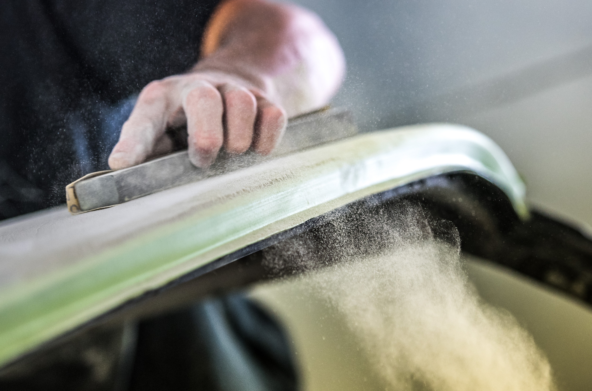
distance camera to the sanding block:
272 mm
